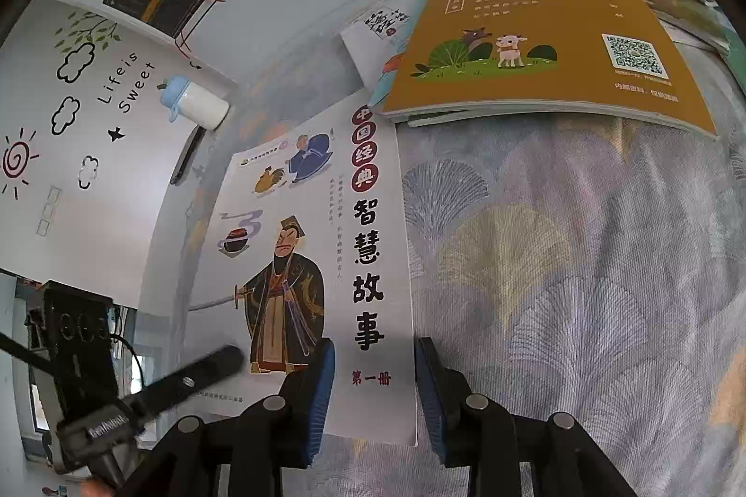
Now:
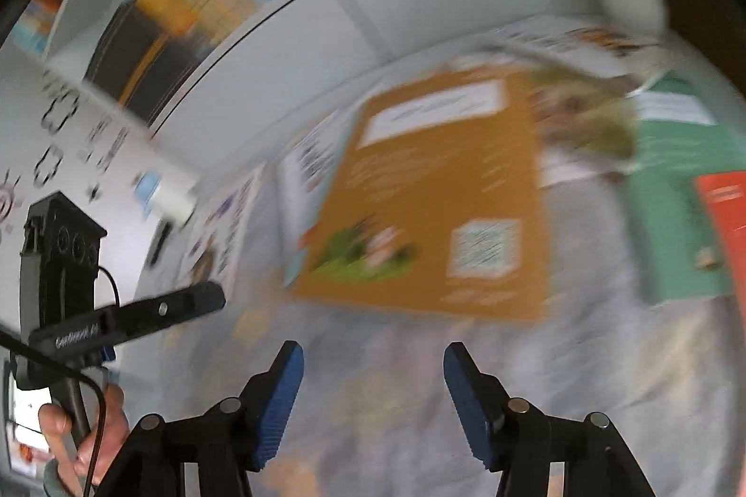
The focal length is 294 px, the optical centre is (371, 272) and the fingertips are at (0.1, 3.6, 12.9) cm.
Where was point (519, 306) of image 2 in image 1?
[691, 115]
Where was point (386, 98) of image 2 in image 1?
out of view
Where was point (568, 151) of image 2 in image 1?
[670, 20]
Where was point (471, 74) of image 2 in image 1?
out of view
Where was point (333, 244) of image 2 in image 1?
[439, 54]
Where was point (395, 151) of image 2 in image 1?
out of view
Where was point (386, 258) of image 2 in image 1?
[519, 54]
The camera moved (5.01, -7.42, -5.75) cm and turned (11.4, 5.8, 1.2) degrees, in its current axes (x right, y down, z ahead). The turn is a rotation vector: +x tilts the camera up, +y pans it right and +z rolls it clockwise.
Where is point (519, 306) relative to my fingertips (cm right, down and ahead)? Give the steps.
Same point in image 1: (691, 115)
Lens distortion: too large to triangulate
Estimated depth: about 13.0 cm
Right of the camera: about 7.2 cm
Down from the camera: about 1.7 cm
From the fingertips = (right, down, depth) - fingertips = (7.2, 1.7, 13.0) - (0.1, 3.6, 12.9) = (7.1, -1.9, 0.1) cm
Between the fingers? no
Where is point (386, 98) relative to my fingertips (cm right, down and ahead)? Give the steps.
Same point in image 1: out of view, so can't triangulate
Estimated depth: about 25.3 cm
Right of the camera: about 1.5 cm
Down from the camera: about -17.2 cm
From the fingertips = (right, down, depth) - fingertips = (1.5, -17.2, 25.3) - (0.1, 3.6, 12.9) = (1.4, -20.8, 12.4) cm
Between the fingers? no
